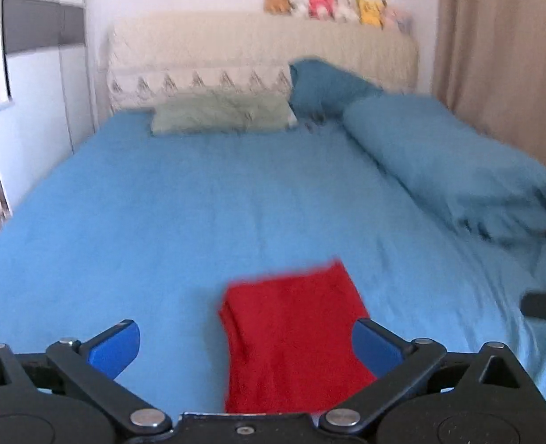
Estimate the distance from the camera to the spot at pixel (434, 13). ~160.5 centimetres
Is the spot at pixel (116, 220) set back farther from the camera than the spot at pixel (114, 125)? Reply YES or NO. NO
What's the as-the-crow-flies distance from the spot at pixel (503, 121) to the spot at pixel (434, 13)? ~118.2 centimetres
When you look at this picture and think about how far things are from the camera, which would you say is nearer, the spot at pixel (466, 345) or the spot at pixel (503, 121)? the spot at pixel (466, 345)
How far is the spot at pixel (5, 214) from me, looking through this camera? ~89.5 centimetres
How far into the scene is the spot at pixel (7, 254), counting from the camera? ~55.7 centimetres
